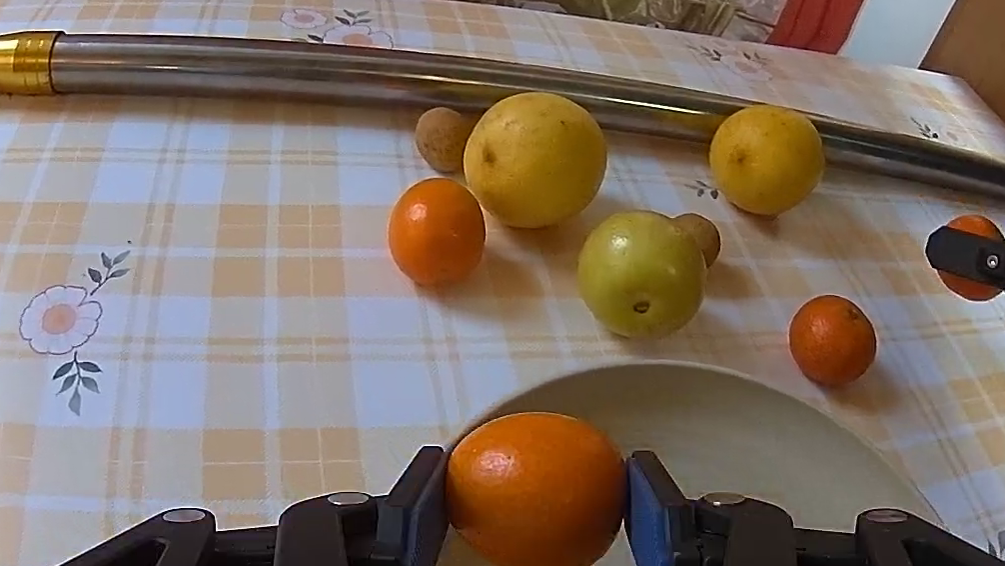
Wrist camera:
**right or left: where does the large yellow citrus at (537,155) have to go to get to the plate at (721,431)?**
right

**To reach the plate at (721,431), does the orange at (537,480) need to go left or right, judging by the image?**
right

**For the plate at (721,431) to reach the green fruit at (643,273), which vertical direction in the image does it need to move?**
up

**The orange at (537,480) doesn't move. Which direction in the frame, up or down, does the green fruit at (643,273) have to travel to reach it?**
down

